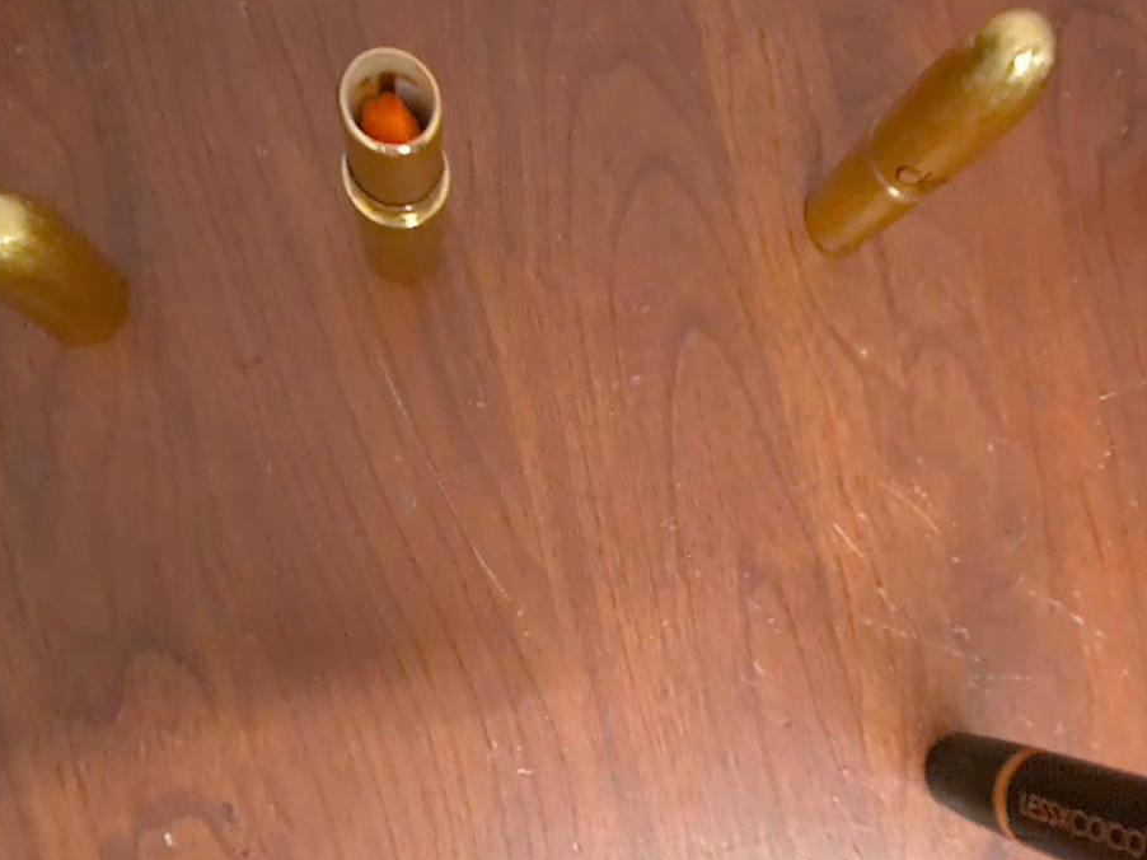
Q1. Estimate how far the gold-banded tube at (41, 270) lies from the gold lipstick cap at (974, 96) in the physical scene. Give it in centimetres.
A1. 17.0cm

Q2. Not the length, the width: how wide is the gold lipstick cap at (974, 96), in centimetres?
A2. 1.8cm

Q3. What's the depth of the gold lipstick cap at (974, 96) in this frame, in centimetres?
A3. 15.6cm

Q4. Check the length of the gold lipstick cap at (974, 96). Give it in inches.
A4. 2.7in

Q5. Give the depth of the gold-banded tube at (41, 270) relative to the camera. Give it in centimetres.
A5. 15.1cm

